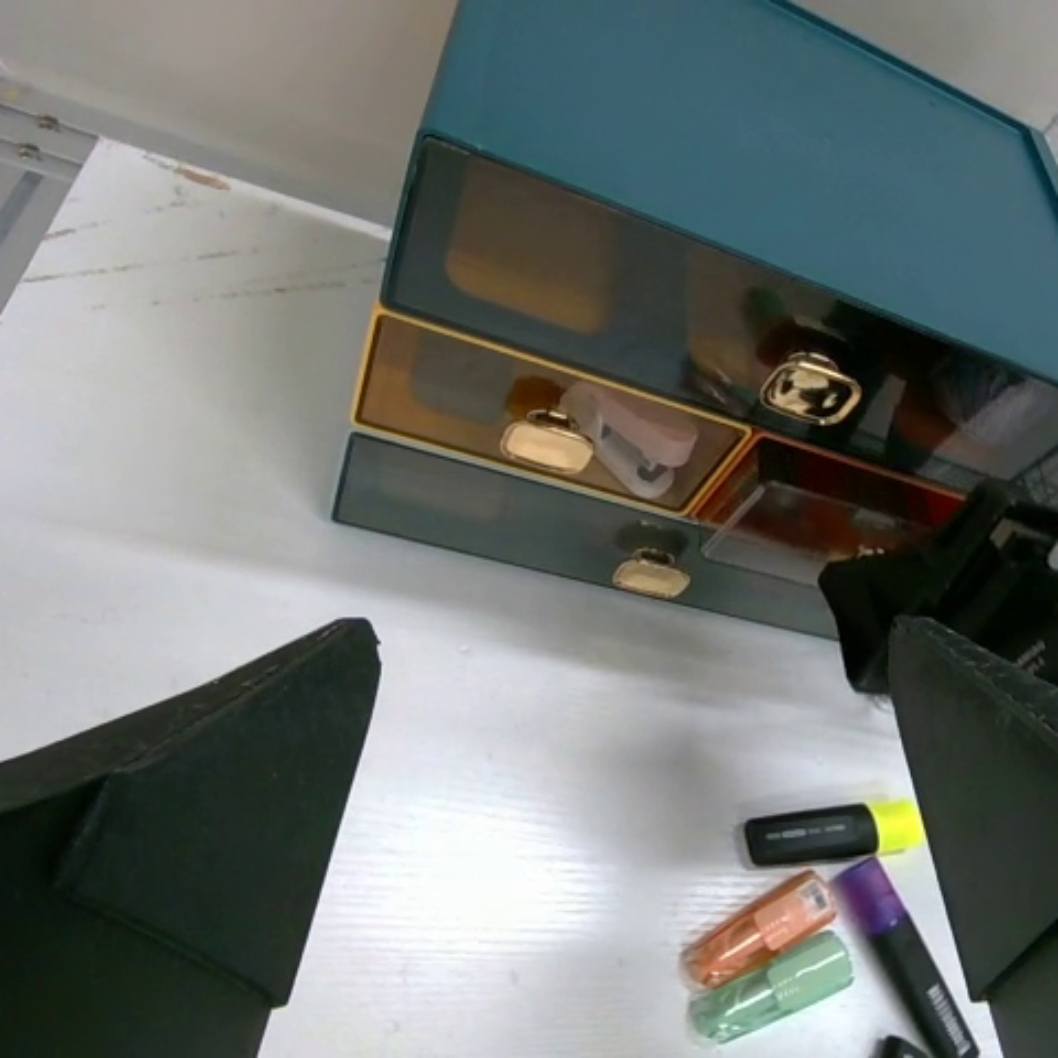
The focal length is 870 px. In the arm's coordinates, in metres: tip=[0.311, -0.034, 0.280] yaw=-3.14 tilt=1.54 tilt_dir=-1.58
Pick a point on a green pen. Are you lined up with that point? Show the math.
Green pen: pixel (799, 979)
Going straight down, the gripper lands at: (375, 948)
Error right in the picture ≈ 0.192 m
Error up in the picture ≈ 0.000 m
Picture right, in the arm's axes = (cos(yaw), sin(yaw)) = (cos(-3.14), sin(-3.14)) = (-1.000, -0.002)
Picture up, in the arm's axes = (-sin(yaw), cos(yaw)) = (0.002, -1.000)
Move = error right × picture right + error up × picture up = 0.192 × (-1.000, -0.002) + 0.000 × (0.002, -1.000) = (-0.192, 0.000) m
New position = tip + move = (0.311, -0.034) + (-0.192, 0.000) = (0.119, -0.034) m
Distance to move = √((-0.192)² + 0.000²) = 0.192 m
Lined up (within 0.02 m)? 0.192 ≥ 0.02, so no
